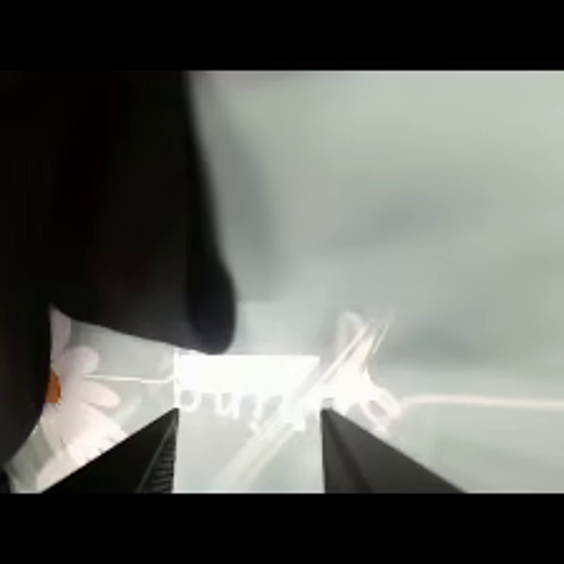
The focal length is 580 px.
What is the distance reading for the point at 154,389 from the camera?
0.259m

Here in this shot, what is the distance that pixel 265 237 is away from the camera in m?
0.178

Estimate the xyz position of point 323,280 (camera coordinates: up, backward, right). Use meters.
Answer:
(0.010, -0.174, 0.024)

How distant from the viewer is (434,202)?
14.1 centimetres

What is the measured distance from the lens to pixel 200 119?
0.168 m

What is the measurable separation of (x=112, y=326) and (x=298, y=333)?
3.73 inches

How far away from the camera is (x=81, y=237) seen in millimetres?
227

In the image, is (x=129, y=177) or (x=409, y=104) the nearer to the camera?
(x=409, y=104)

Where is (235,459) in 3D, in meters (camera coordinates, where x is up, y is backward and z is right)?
(-0.064, -0.254, -0.004)

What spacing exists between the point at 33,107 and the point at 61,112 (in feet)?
0.043

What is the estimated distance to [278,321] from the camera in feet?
0.636

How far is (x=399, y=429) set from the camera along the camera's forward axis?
0.189 metres

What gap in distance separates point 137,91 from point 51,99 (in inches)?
1.56

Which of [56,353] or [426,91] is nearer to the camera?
[426,91]

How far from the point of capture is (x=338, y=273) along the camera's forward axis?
0.555 ft

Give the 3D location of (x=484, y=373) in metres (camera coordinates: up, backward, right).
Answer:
(-0.017, -0.160, 0.066)

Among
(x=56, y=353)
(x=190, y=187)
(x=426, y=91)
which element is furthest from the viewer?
(x=56, y=353)

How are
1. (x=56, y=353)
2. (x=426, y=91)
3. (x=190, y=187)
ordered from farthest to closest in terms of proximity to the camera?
(x=56, y=353) > (x=190, y=187) > (x=426, y=91)

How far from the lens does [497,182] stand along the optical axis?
0.130 metres

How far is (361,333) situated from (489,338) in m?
0.038

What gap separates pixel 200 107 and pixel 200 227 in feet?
0.129

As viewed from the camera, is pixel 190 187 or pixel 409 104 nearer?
pixel 409 104

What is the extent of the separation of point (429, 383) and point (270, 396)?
0.065 metres
